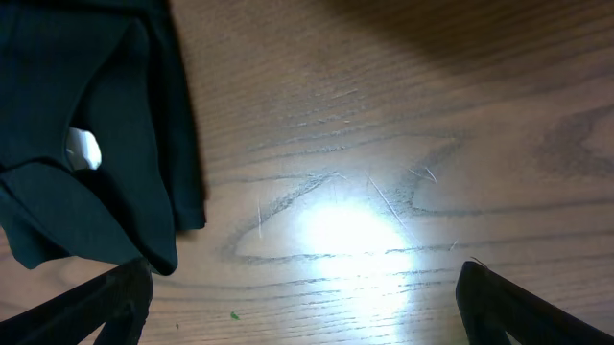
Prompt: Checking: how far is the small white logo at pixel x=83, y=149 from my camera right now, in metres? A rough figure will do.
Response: 0.20 m

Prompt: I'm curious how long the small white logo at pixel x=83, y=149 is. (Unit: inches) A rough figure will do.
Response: 1 in

